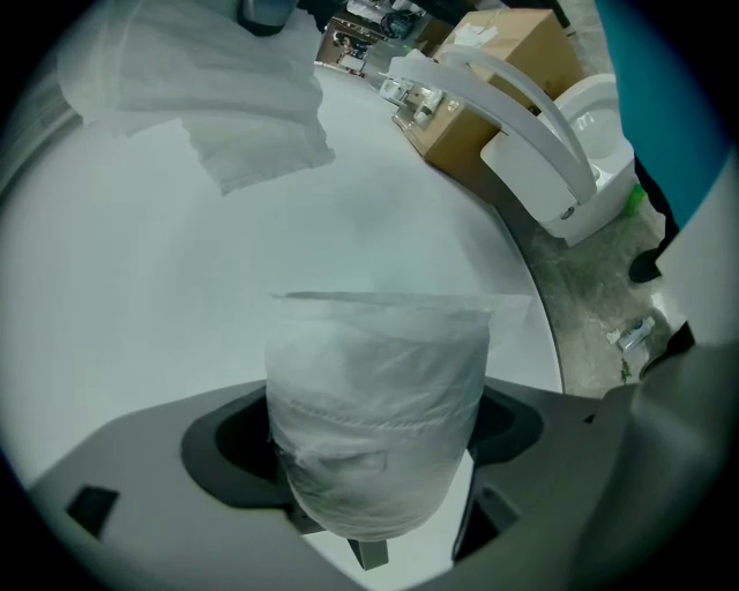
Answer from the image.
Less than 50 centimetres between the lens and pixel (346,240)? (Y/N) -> Y.
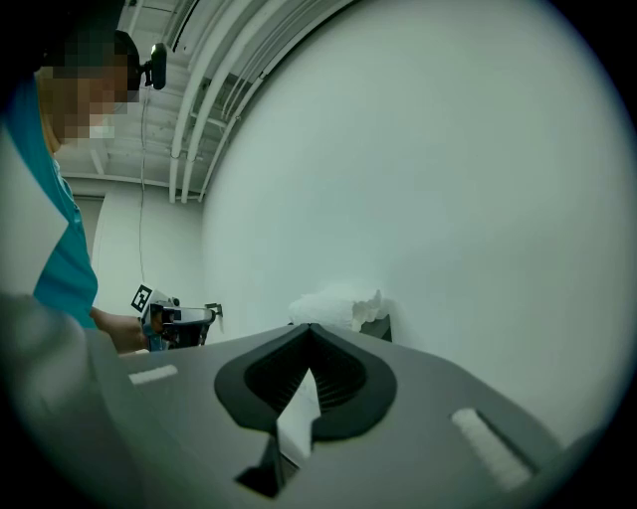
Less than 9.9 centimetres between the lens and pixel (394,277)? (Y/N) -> N.
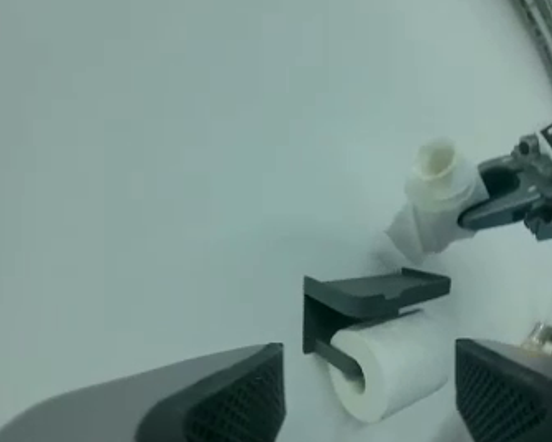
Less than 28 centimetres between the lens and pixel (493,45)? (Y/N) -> N.
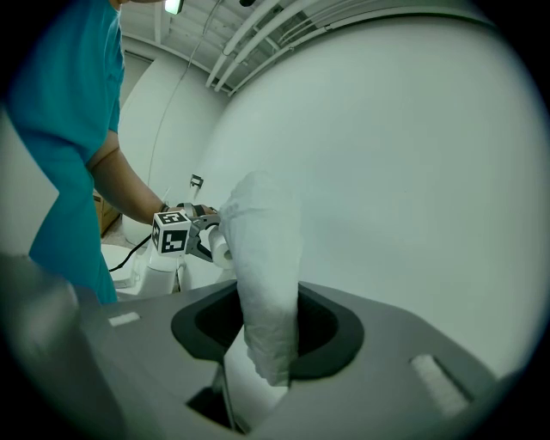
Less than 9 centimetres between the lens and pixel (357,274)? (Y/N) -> N.
